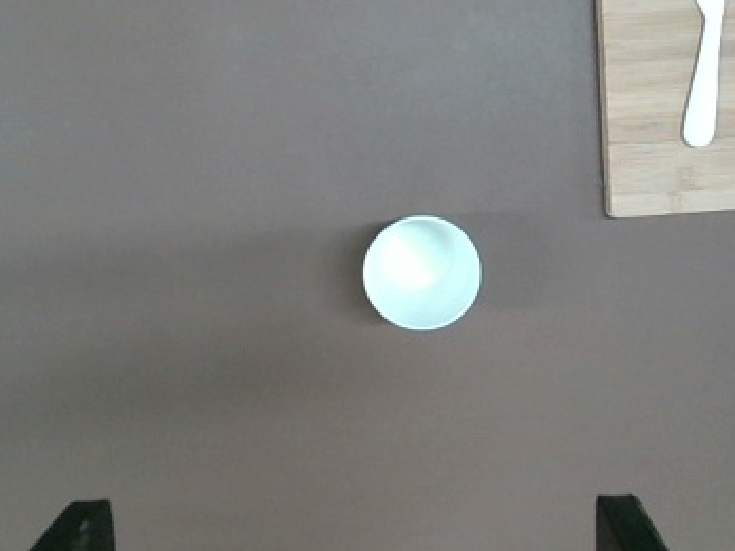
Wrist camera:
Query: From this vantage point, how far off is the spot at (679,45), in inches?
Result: 22.7 in.
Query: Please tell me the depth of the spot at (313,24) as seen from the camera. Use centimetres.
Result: 58.6 cm.
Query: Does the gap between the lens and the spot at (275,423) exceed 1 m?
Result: No.
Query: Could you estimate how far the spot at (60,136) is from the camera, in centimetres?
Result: 60.1 cm.
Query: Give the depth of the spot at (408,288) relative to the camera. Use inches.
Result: 23.1 in.
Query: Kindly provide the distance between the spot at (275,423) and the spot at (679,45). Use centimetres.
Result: 41.4 cm.
